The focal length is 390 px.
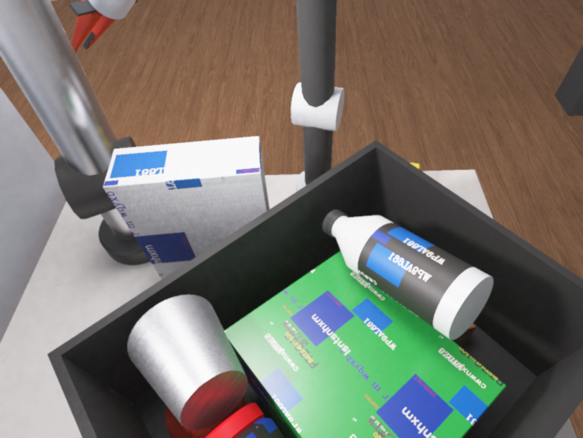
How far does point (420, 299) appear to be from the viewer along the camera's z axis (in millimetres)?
336

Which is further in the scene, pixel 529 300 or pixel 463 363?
pixel 529 300

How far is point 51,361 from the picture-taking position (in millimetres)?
330

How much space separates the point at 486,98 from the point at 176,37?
66.12 inches

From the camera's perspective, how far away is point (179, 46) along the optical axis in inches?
86.10

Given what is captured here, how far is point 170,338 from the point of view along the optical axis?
326mm

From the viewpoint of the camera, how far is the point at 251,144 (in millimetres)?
418

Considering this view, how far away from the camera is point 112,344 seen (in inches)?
14.60

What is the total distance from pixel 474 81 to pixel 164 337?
196.0 centimetres

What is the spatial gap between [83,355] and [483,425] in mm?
419

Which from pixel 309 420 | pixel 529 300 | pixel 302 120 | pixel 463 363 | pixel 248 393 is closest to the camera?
pixel 309 420

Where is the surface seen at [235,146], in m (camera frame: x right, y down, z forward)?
(-0.060, -0.077, 0.418)

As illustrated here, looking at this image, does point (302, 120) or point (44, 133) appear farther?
point (44, 133)

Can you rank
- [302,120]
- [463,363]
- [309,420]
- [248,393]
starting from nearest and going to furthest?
[309,420] → [463,363] → [248,393] → [302,120]

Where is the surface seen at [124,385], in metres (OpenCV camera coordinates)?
(-0.182, 0.180, 0.428)

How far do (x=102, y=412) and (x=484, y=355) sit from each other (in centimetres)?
42.2

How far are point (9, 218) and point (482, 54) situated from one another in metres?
2.143

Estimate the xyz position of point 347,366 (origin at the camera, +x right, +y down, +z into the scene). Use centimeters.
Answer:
(5.1, 13.2, 35.3)

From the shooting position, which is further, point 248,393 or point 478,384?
point 248,393

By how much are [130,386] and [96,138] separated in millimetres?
282

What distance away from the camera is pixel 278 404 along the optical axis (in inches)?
13.08

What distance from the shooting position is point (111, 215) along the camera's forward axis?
0.524 m

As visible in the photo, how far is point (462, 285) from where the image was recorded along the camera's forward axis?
318mm
